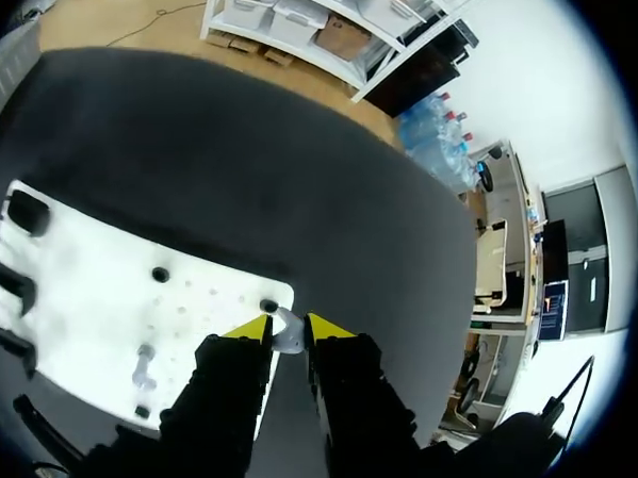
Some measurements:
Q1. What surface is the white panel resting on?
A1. It is resting on a large dark tabletop.

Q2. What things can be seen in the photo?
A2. Gripper, white panel, dark table, shelves, boxes, water bottles, monitor

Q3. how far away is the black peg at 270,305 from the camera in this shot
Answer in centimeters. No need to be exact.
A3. 16

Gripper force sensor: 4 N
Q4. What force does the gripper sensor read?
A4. 4 N

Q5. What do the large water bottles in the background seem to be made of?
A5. Clear bluish plastic

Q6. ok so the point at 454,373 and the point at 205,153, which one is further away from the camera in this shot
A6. point at 454,373

